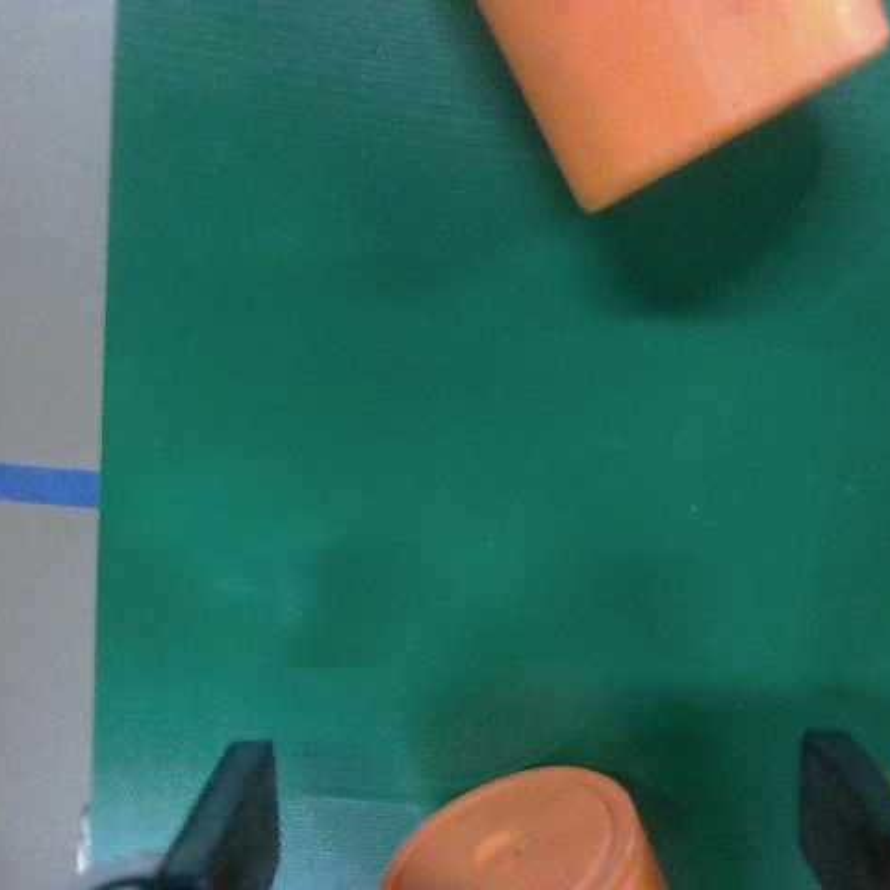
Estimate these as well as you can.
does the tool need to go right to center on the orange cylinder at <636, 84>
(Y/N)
Y.
